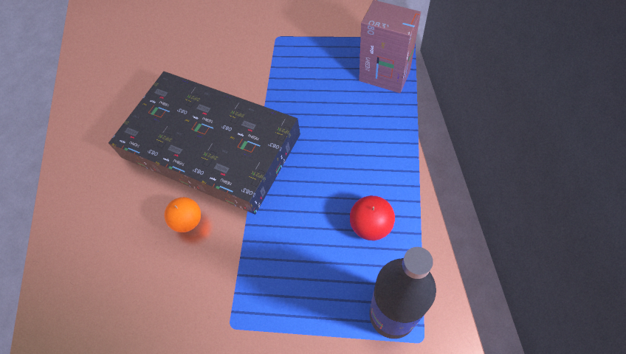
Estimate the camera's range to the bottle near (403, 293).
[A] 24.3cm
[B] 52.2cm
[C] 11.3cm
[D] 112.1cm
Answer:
B
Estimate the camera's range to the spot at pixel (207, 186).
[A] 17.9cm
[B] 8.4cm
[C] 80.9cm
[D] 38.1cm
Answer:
C
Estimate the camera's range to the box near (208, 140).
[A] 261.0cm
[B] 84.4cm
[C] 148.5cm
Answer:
B
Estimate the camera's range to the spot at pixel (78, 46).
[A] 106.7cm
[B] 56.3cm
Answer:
A
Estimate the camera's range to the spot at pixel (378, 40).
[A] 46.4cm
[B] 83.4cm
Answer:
B
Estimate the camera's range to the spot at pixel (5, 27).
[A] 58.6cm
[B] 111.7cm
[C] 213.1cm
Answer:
C
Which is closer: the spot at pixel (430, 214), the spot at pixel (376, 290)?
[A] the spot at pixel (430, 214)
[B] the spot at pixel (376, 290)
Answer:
B
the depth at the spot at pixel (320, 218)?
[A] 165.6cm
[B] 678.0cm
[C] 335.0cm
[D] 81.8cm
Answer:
D
